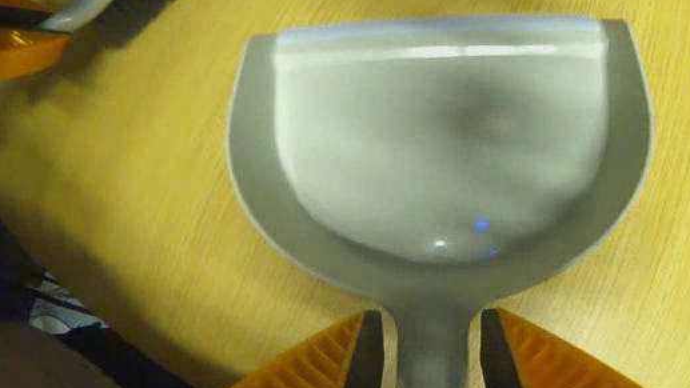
Question: How far is the point at (286,379) to the point at (373,202) in centimetres? Roughly is fine.
Answer: approx. 11 cm

Question: Looking at this photo, what's the depth of the point at (286,119) in centimetres? Roughly is fine.
Answer: approx. 22 cm

Question: Which one is more distant from the lens: the point at (139,226) or the point at (373,202)?
Answer: the point at (139,226)

Question: How much distance lies between the grey dustpan at (439,140) and the point at (286,119), point to point in centimetres? Roughly is fine.
Answer: approx. 8 cm

Question: From the camera's point of view, which is nearer: the point at (439,319) or the point at (453,6)?
Answer: the point at (439,319)

Question: Which is at less depth: the grey dustpan at (439,140) or the point at (286,379)?
Answer: the point at (286,379)

Question: Camera-to-point at (242,107) range in centimetres? Roughly is fine.
Answer: approx. 20 cm

